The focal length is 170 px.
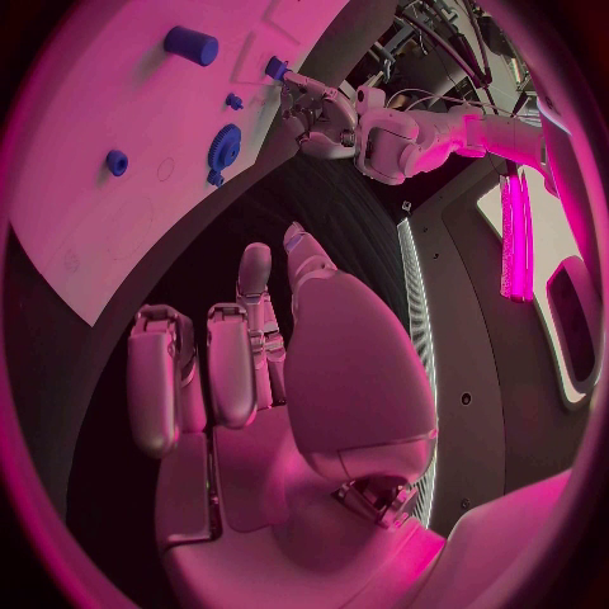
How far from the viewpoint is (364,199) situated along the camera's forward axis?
6.333ft

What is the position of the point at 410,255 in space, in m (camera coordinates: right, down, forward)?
(1.505, -0.533, 2.010)

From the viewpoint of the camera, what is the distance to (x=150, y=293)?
0.785ft

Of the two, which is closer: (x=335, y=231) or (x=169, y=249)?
(x=169, y=249)

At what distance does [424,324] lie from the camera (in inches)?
57.31

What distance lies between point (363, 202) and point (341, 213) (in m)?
0.743

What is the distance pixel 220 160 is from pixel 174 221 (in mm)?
97

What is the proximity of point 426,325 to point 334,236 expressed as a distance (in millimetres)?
1198

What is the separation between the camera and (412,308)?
5.373ft

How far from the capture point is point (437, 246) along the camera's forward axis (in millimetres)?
1690

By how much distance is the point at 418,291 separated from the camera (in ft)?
5.532

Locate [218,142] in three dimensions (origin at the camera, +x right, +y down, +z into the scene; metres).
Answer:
(-0.104, -0.166, 0.168)

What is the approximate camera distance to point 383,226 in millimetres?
2052

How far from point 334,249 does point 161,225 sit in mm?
1020

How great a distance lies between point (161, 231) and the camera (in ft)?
0.596

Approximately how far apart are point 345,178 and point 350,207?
512 mm

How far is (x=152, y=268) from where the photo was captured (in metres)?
0.213

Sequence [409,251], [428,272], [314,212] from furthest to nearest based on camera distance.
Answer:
[409,251] → [428,272] → [314,212]

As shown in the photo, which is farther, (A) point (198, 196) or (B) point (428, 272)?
(B) point (428, 272)

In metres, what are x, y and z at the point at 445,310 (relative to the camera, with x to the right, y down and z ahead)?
(1.432, 0.045, 1.316)

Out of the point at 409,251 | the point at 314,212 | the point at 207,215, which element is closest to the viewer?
the point at 207,215

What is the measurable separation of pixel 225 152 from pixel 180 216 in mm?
100

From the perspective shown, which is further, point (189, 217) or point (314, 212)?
point (314, 212)
